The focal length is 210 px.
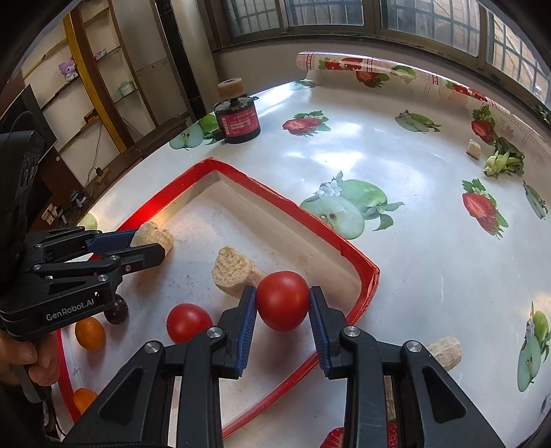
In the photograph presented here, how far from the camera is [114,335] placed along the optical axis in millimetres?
138

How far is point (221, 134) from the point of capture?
273mm

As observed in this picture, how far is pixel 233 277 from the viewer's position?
0.12 m

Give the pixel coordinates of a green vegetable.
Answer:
(503, 162)

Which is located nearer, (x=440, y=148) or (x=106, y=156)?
(x=440, y=148)

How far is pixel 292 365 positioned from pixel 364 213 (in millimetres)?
135

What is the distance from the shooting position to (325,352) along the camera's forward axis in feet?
0.23

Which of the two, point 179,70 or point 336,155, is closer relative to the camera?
point 336,155

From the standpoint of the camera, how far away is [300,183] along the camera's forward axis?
0.684 ft

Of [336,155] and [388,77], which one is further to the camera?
[388,77]

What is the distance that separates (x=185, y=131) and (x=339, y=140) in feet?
0.78

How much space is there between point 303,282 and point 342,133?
229mm

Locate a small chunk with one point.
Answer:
(474, 150)

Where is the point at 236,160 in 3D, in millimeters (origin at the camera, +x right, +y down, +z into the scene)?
(-56, -98, 253)

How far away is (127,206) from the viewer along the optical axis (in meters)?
0.24

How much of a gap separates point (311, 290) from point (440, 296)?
10.7 cm

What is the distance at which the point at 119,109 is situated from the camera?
1.15 meters

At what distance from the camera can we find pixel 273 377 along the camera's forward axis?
0.374 feet

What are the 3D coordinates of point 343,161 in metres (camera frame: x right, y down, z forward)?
(0.070, -0.085, 0.220)

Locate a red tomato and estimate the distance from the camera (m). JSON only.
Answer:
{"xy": [282, 301], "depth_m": 0.106}
